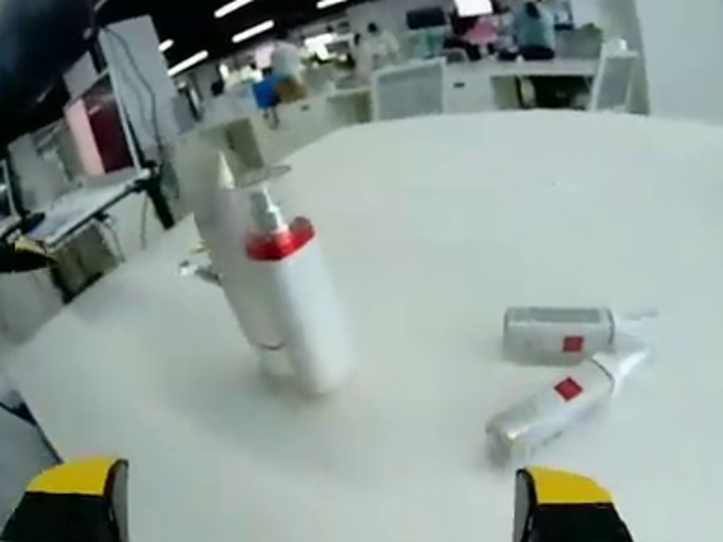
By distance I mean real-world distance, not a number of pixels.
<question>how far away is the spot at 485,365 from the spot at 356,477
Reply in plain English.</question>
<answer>The spot at 356,477 and the spot at 485,365 sit about 12.4 centimetres from each other.</answer>
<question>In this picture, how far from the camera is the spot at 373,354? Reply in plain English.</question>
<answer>Measured from the camera, the spot at 373,354 is 31.6 centimetres away.</answer>
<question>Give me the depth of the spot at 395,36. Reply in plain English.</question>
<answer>Along the camera's viewing axis, the spot at 395,36 is 467.9 centimetres out.</answer>
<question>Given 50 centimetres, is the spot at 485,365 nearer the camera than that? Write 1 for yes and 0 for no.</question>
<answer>1</answer>
